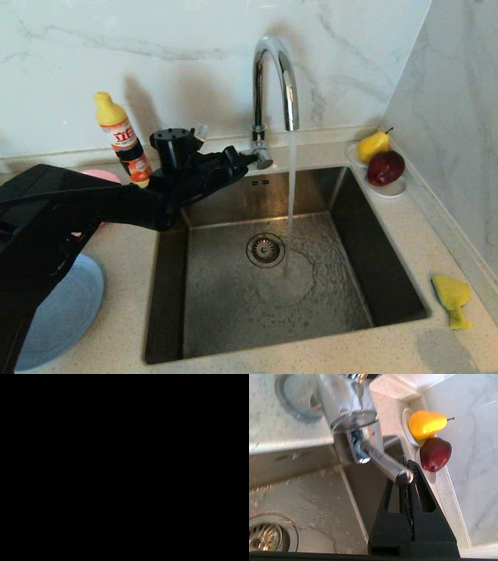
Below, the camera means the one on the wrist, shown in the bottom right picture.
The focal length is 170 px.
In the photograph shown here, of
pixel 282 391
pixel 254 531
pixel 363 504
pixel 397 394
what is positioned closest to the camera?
pixel 282 391

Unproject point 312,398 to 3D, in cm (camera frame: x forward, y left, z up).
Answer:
(21.5, 7.5, 8.5)

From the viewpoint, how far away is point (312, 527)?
0.40 meters

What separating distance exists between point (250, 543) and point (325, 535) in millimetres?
153

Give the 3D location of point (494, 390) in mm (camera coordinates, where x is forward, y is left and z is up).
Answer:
(408, -313, 199)

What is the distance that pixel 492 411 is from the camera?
41.7cm

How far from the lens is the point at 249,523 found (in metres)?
0.32

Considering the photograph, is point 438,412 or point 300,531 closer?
point 300,531

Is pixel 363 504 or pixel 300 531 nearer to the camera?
pixel 300 531

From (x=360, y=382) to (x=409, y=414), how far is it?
31.5 centimetres

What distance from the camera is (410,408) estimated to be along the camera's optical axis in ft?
1.65

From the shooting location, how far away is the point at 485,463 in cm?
44.5

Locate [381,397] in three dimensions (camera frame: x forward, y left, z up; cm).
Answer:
(37.8, -1.8, 15.7)

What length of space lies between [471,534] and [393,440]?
0.39m

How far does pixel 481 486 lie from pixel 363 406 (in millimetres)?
442

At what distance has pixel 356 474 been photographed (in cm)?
51.8

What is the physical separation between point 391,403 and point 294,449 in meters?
0.29

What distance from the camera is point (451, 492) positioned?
0.50m

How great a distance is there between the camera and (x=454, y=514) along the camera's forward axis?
0.50 metres

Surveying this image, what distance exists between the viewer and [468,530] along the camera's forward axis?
499 mm

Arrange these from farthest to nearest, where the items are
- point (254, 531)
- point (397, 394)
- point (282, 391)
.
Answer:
1. point (397, 394)
2. point (254, 531)
3. point (282, 391)

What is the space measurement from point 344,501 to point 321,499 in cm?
7.8
